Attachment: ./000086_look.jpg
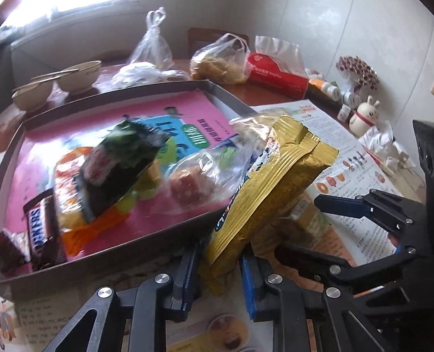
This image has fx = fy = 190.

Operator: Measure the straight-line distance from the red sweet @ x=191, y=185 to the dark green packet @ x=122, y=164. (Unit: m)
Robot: About 0.045 metres.
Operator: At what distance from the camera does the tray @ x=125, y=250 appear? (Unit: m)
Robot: About 0.089 metres.
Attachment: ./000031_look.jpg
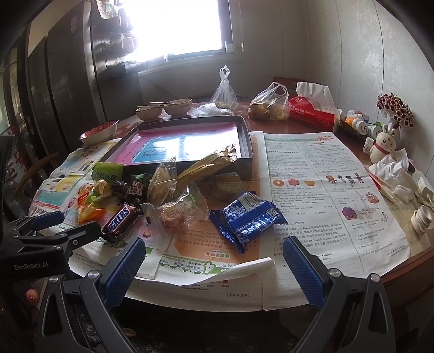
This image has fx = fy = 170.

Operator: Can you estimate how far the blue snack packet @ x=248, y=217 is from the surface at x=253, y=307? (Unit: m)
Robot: About 0.097 metres.
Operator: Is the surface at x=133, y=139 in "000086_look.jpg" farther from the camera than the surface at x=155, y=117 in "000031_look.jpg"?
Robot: No.
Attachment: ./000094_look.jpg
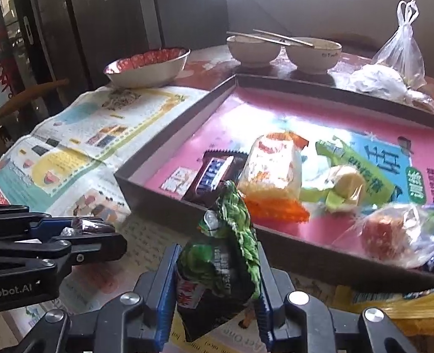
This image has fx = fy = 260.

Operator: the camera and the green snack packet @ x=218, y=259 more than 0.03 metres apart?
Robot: Yes.
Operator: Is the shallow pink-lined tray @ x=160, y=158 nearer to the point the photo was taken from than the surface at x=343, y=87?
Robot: Yes.
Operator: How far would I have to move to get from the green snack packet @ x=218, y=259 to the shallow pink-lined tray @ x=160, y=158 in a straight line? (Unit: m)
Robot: About 0.162 metres.
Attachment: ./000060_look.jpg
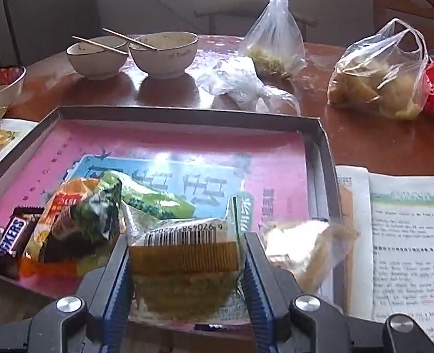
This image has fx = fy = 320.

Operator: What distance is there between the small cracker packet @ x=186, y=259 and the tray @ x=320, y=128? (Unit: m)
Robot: About 0.243 metres.
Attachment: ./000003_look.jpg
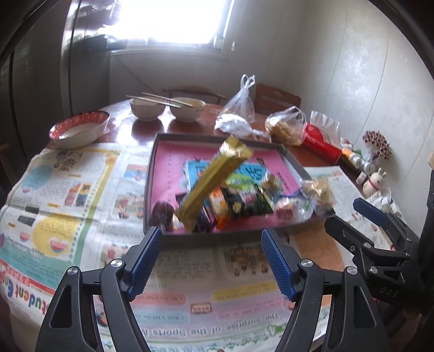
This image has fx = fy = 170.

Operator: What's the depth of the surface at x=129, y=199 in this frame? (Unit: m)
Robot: About 0.230 metres.
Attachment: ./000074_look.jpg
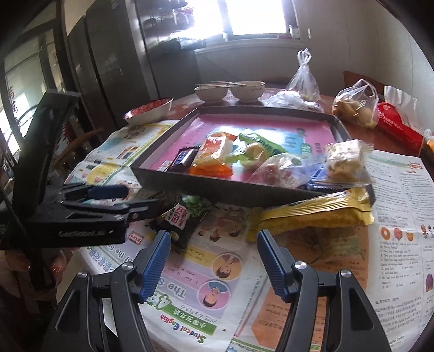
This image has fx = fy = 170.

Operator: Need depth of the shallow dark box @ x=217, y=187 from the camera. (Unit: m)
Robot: About 0.170 metres.
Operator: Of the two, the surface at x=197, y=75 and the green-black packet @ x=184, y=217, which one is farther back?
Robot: The surface at x=197, y=75.
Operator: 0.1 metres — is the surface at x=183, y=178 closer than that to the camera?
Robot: No.
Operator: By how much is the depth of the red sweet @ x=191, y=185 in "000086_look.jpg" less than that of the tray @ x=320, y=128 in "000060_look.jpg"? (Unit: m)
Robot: 0.183 metres.
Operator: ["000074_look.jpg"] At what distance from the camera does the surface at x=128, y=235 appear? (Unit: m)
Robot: About 0.178 metres.
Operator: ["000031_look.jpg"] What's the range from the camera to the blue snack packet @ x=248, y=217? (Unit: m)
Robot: About 0.178 metres.
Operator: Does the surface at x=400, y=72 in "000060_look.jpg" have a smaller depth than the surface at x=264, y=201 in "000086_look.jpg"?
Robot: No.
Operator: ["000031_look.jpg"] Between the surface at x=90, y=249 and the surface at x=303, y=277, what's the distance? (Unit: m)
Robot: About 0.243 metres.
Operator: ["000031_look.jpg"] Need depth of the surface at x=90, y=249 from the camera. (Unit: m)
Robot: About 0.171 metres.
